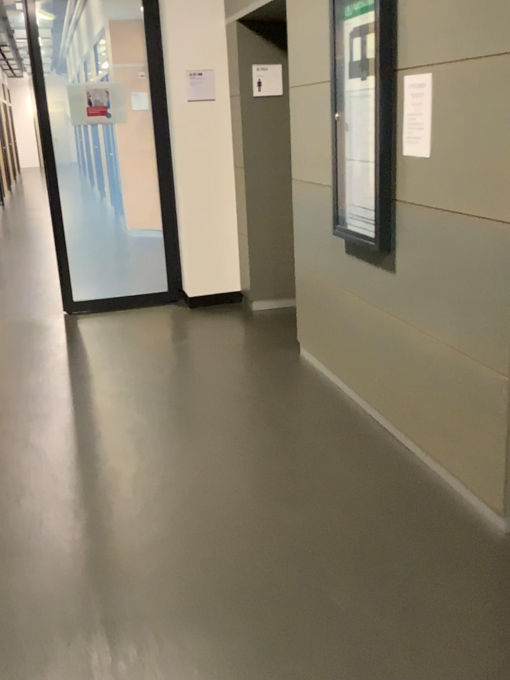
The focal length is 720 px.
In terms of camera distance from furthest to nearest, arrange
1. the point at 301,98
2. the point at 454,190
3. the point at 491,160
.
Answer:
the point at 301,98, the point at 454,190, the point at 491,160

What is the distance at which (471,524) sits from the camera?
2596 millimetres

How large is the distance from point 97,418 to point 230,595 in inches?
63.7

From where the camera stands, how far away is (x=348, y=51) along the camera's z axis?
10.3 feet

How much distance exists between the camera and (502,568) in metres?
2.35

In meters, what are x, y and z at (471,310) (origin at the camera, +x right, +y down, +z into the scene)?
(0.77, -0.11, 2.55)

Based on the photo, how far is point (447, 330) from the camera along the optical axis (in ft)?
8.97

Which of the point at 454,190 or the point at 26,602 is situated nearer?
the point at 26,602

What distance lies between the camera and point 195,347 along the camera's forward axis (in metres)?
4.69

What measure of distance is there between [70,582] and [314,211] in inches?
92.0

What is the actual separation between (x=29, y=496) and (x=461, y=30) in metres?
2.39

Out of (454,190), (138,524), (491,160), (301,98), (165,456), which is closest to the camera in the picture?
(491,160)

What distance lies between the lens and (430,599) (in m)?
2.23

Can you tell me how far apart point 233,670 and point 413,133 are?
1975 mm

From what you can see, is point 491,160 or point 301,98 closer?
point 491,160

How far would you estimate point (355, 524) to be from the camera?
2642 millimetres

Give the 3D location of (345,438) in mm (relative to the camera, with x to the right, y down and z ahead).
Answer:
(417, 456, 3334)

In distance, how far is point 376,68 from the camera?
9.46ft

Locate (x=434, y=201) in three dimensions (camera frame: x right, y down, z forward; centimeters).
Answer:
(67, -52, 269)

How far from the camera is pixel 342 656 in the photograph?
2018 mm

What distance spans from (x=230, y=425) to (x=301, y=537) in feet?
3.41

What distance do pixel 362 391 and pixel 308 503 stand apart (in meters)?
0.95

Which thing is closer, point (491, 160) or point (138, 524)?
point (491, 160)
